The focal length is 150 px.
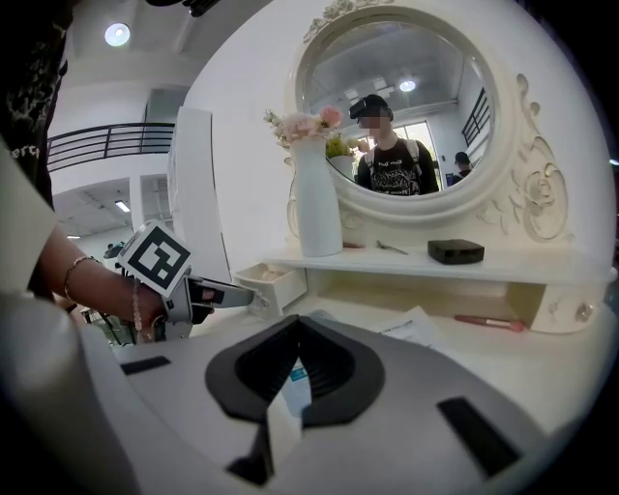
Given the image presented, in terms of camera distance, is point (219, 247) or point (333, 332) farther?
point (219, 247)

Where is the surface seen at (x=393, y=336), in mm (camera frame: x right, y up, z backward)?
(111, -115, -152)

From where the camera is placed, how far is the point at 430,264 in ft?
0.515

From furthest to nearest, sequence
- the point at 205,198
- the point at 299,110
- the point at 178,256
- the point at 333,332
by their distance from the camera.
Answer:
the point at 205,198, the point at 299,110, the point at 178,256, the point at 333,332

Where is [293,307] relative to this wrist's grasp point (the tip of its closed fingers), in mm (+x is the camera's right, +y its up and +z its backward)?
(-17, -68, -167)

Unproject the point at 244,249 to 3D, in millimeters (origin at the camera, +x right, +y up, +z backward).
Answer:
(-315, -18, -716)

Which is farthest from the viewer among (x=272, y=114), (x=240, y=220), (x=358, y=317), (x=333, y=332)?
(x=240, y=220)

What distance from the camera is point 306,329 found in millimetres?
90

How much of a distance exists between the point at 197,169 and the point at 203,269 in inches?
25.36

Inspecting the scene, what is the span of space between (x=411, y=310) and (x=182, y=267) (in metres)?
0.305

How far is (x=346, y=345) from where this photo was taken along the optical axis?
0.064 metres

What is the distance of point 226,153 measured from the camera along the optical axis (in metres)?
0.661

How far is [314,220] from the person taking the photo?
0.876 ft

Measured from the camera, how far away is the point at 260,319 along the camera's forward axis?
0.248m

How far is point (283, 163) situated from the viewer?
1.317 ft

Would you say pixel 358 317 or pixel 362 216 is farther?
pixel 362 216

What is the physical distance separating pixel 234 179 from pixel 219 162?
0.272m

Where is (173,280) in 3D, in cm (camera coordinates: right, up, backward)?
(-14.2, -3.7, -12.3)

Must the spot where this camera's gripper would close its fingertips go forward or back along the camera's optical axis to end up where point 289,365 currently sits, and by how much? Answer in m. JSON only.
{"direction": "back", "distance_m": 0.019}

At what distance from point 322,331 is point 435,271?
0.535ft

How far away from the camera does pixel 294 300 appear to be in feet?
0.910

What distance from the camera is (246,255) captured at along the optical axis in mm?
716

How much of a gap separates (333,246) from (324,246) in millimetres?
19

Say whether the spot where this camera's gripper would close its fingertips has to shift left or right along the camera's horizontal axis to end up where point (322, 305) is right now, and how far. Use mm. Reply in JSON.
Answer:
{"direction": "right", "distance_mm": 39}

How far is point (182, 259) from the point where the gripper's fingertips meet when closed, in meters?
0.140

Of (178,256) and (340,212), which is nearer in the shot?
(178,256)

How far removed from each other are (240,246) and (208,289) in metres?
0.617
